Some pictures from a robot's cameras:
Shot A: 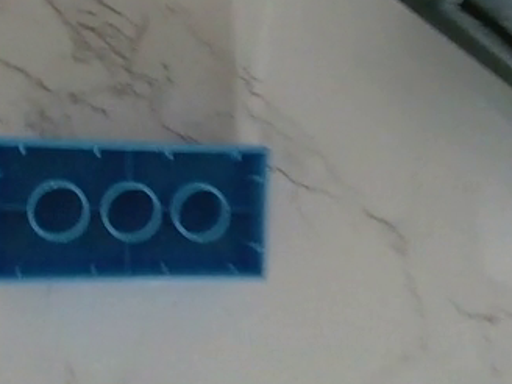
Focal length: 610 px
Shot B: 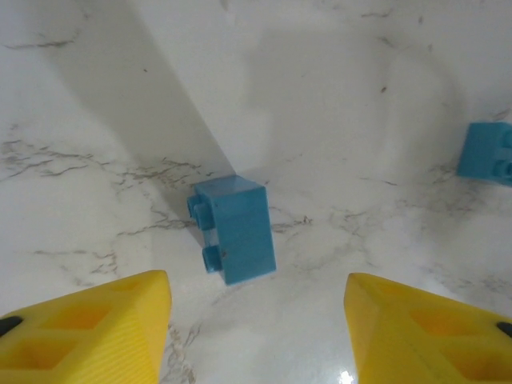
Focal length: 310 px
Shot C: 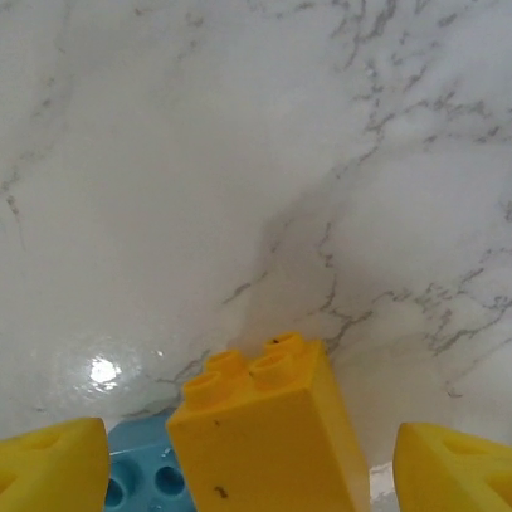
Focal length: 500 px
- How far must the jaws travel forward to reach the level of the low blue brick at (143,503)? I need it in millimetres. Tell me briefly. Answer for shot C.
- Looks like 12 mm.
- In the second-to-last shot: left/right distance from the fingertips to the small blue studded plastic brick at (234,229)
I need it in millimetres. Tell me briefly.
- Roughly 8 mm left.
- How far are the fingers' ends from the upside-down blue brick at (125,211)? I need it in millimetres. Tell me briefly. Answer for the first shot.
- My estimate: 54 mm.
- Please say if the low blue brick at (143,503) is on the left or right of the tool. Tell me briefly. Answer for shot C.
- Left, judging by the image.
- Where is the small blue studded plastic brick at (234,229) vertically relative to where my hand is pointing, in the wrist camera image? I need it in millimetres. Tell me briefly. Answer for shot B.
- 11 mm up relative to the gripper axis.
